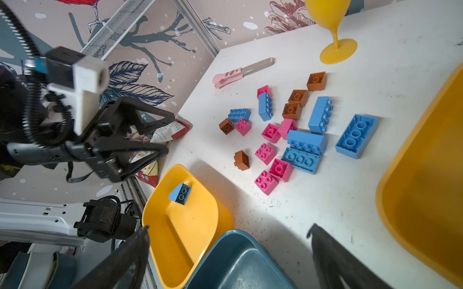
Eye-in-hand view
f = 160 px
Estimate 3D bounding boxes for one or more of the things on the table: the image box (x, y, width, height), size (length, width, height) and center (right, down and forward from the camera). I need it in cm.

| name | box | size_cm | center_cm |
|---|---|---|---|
| pink toy brick | [255, 170, 23, 26] | [3.2, 3.1, 2.3] | [6.9, 7.0, 32.0] |
| pink toy brick | [269, 158, 24, 24] | [3.5, 3.5, 2.3] | [9.6, 4.7, 31.4] |
| brown toy brick | [307, 72, 20, 19] | [3.6, 3.5, 2.3] | [19.3, -12.9, 36.2] |
| brown toy brick | [282, 102, 20, 17] | [3.8, 3.4, 2.4] | [13.7, -6.7, 36.2] |
| brown toy brick | [234, 150, 16, 21] | [3.1, 1.9, 3.1] | [2.6, 3.7, 37.4] |
| brown toy brick | [288, 90, 21, 17] | [3.5, 3.2, 2.2] | [15.6, -9.8, 37.1] |
| pink toy brick | [235, 119, 17, 17] | [3.2, 2.7, 2.3] | [3.2, -4.2, 43.3] |

